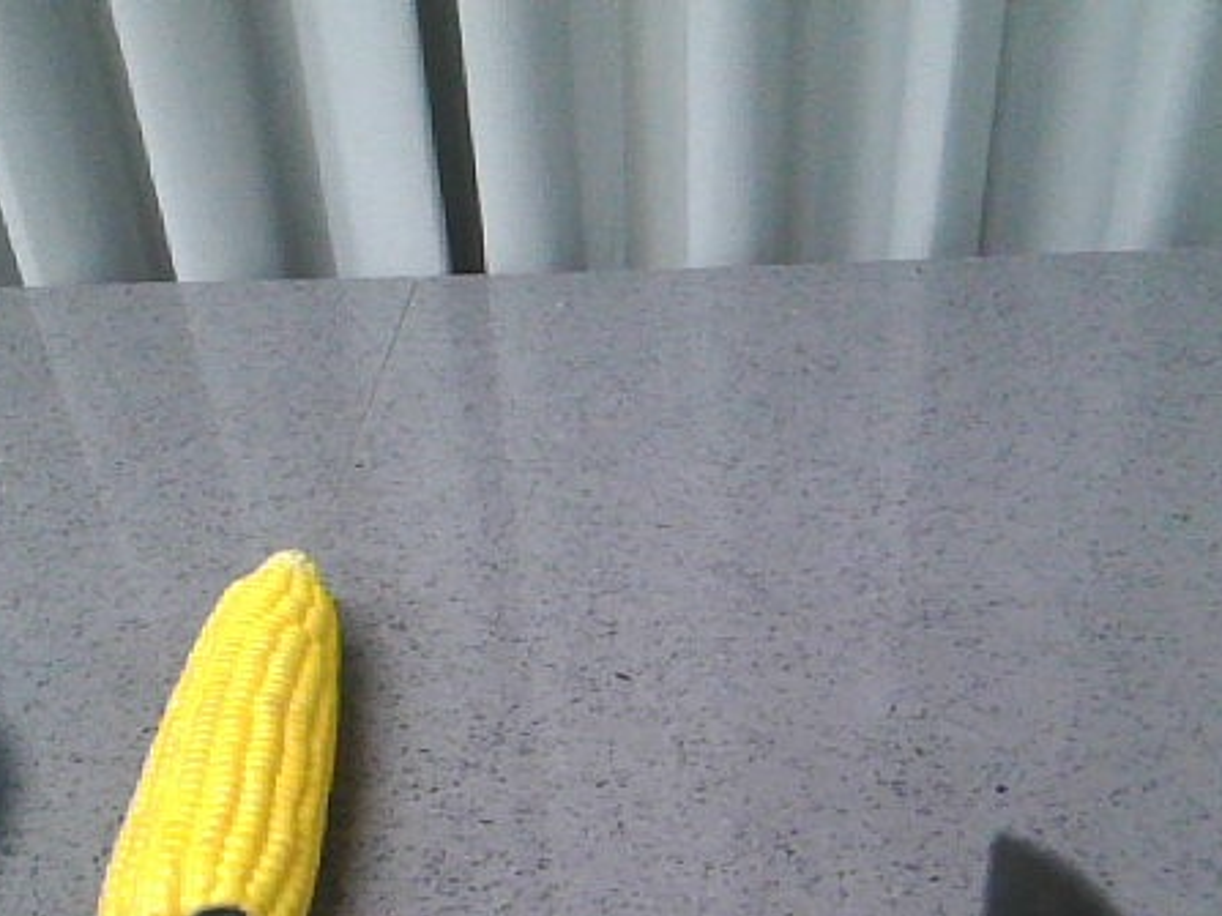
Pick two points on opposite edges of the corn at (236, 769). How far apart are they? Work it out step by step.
True size ≈ 4.8 cm
Opposite edges: (151, 748), (327, 792)
Apparent size = √((327 − 151)² + (792 − 748)²) = 181 px
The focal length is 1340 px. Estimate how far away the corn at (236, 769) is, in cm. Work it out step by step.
Distance = focal length × true size / apparent size = 1340 × 4.8 / 181 = 35.5 cm
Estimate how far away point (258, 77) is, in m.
0.72
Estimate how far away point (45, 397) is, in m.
0.64
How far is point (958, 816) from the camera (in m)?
0.39
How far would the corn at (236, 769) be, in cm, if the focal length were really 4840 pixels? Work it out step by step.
Distance = focal length × true size / apparent size = 4840 × 4.8 / 181 = 128.4 cm
